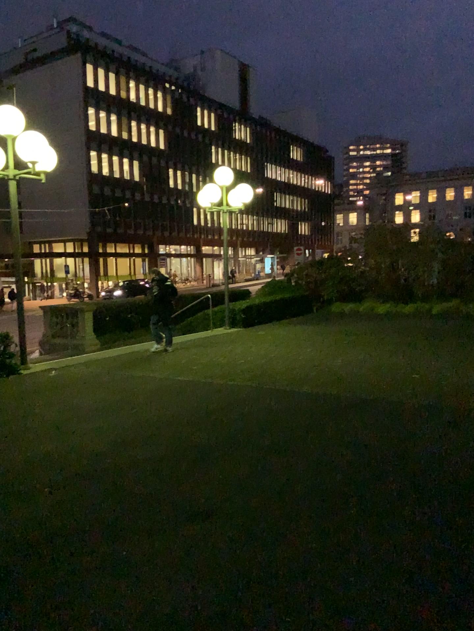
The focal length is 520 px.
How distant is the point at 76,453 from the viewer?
4.59 m

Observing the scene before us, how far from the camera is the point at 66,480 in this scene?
4.01 meters

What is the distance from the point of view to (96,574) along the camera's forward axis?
2758mm

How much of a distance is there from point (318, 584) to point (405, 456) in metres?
1.95

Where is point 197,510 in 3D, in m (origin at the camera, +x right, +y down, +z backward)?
(-0.25, 1.33, -3.45)

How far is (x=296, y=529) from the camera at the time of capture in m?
3.17

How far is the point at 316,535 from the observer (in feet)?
10.2

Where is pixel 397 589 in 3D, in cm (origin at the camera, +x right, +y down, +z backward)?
(79, 137, -256)

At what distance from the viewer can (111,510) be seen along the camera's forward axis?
348cm

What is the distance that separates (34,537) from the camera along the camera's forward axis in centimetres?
315

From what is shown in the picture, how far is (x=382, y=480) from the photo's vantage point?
3.84 metres

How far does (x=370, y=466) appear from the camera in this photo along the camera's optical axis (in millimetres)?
4121

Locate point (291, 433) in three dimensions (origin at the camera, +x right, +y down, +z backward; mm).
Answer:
(518, 1174, -4902)

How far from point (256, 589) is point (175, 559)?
518 mm
